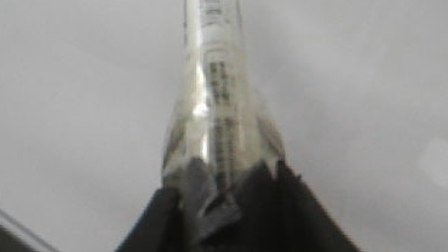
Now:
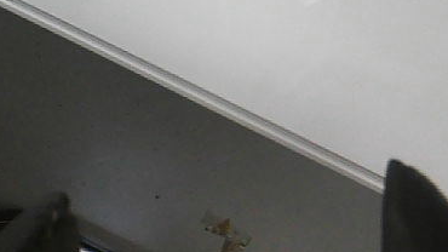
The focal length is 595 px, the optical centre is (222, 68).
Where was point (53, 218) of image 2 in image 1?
on the gripper
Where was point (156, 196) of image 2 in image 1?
out of view
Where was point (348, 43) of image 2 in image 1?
out of view
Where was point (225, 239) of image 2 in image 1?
out of view
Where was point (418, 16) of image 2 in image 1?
out of view
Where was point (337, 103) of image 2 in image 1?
out of view
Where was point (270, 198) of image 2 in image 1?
out of view
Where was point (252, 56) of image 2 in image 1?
out of view
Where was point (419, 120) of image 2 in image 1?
out of view
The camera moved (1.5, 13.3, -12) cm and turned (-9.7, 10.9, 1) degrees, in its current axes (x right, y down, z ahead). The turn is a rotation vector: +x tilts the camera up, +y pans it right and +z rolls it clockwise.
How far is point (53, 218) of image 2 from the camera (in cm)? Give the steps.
In image 1: it moves with the camera, so can't triangulate
Depth ≈ 9.9 cm
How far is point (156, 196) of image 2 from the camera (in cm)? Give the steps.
In image 1: out of view, so can't triangulate
Depth ≈ 116.3 cm
